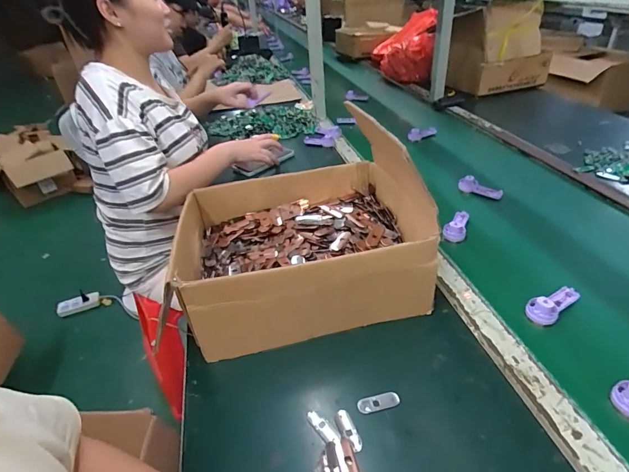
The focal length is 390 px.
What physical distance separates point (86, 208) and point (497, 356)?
2175 mm

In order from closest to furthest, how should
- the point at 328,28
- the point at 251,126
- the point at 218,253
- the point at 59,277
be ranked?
the point at 218,253 → the point at 251,126 → the point at 59,277 → the point at 328,28

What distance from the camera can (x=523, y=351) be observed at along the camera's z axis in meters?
0.51

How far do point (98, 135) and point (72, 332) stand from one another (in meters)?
1.07

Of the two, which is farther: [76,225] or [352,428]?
[76,225]

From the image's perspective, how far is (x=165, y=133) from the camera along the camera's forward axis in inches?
33.76

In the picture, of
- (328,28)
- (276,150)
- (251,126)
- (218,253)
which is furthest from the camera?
(328,28)

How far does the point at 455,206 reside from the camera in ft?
2.73

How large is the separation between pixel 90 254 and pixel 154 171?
131.8 centimetres

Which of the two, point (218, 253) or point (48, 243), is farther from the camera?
point (48, 243)

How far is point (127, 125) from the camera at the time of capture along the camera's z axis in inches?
30.21

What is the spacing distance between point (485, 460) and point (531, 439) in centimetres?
5.7

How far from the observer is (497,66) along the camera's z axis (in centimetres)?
126.2

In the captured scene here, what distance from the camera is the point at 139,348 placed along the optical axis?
1.42 meters

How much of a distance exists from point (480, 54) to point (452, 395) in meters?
1.16

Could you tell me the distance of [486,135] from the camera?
1.12 m

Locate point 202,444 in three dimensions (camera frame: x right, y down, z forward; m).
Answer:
(-0.128, 0.237, 0.440)

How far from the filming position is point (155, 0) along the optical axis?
791 mm

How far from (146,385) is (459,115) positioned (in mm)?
1369

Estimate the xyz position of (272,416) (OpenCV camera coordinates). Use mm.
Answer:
(-50, 217, 463)

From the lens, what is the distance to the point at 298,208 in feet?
2.39

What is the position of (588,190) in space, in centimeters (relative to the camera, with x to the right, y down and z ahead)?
(59.1, -9.8, 83.3)

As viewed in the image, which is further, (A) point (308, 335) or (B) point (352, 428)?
(A) point (308, 335)
